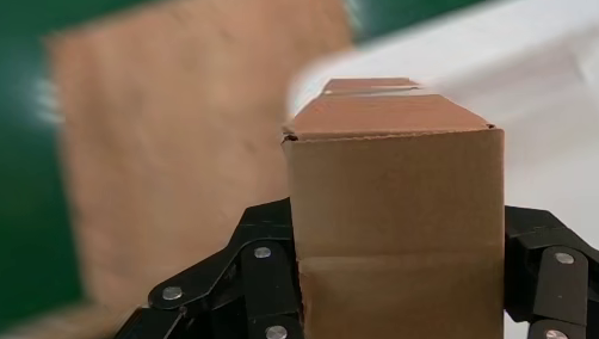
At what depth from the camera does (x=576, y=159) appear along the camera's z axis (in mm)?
435

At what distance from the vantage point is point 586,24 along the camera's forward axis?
44.2cm

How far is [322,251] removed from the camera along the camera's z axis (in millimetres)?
126

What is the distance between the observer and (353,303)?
12.8 cm

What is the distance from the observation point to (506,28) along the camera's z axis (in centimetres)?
45.7

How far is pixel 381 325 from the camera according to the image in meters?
0.129

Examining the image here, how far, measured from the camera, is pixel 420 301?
126mm
